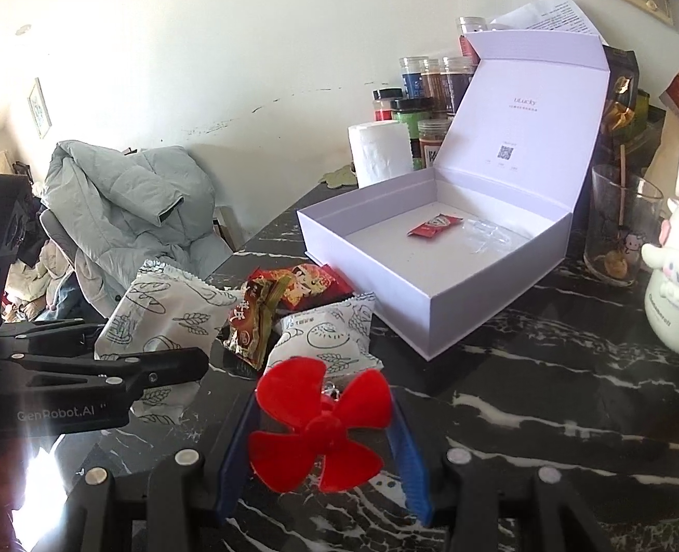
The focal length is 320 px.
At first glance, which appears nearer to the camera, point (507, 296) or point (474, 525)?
point (474, 525)

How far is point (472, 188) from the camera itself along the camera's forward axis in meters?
0.39

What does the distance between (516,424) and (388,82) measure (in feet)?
2.15

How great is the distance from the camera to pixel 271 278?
0.984ft

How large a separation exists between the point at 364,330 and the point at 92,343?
0.20 m

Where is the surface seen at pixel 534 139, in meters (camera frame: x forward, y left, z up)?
(0.314, -0.240, 0.174)

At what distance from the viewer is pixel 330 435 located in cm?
9.2

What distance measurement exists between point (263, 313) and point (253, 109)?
69.6 centimetres

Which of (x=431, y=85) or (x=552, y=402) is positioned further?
(x=431, y=85)

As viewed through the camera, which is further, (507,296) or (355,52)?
(355,52)

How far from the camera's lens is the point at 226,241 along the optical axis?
1.04 meters

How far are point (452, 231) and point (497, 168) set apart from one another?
0.10m

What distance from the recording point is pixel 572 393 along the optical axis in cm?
17.4

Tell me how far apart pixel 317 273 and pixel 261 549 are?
24.2 centimetres

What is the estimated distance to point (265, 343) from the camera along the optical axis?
10.00 inches

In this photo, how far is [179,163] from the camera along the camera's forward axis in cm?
85.5

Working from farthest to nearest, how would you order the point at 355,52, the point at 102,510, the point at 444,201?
the point at 355,52 > the point at 444,201 > the point at 102,510

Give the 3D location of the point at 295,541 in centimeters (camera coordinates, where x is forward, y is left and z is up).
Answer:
(13.2, 2.2, -14.7)

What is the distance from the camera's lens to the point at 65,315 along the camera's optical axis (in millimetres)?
693

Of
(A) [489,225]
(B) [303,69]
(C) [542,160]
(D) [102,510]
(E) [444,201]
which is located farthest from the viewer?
(B) [303,69]

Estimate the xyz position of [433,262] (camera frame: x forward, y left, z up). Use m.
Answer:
(0.331, -0.100, 0.016)

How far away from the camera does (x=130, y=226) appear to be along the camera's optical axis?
0.72m

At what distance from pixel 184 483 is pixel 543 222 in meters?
0.39
